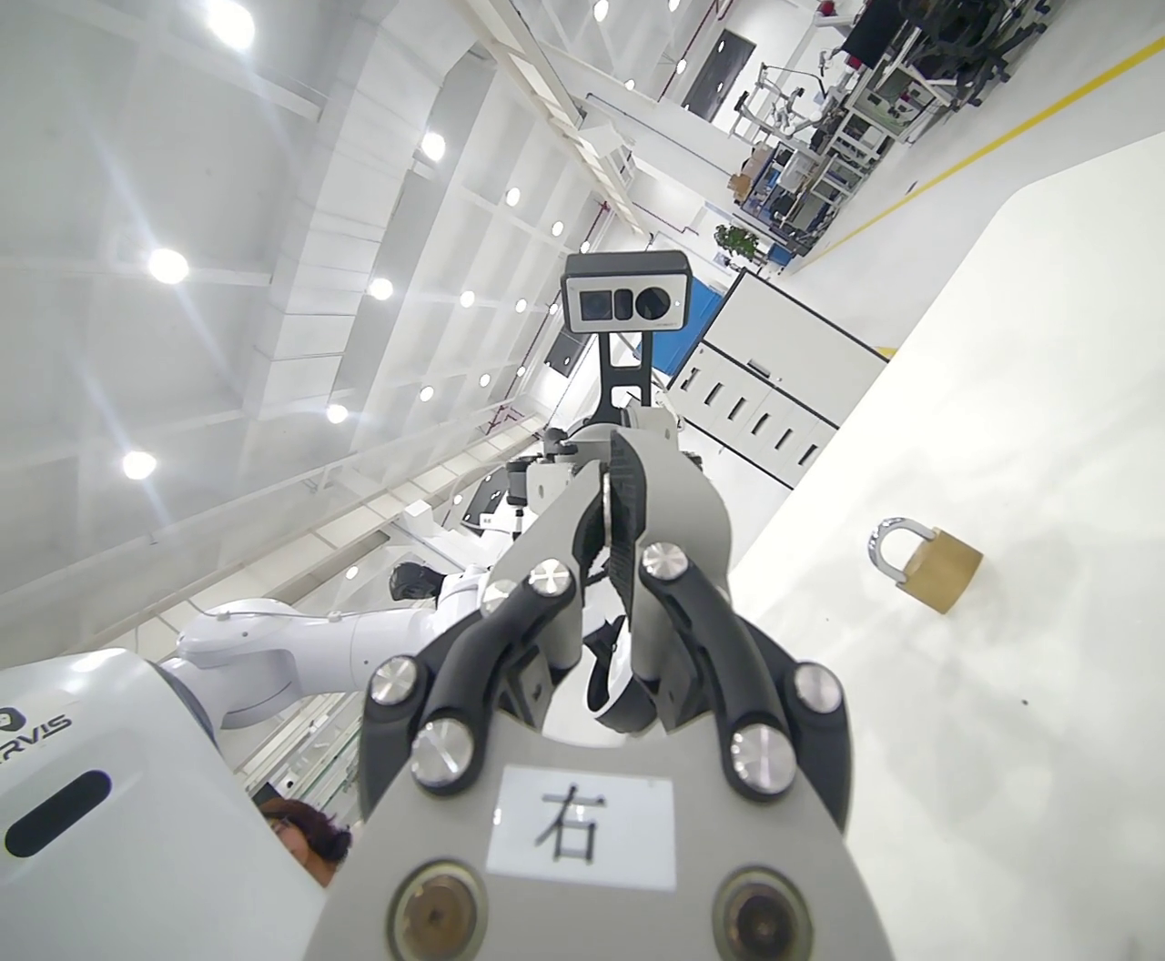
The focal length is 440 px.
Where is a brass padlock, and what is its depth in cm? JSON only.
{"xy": [940, 569], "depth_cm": 24.8}
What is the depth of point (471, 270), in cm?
486.0
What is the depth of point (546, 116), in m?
4.38
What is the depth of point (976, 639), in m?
0.22
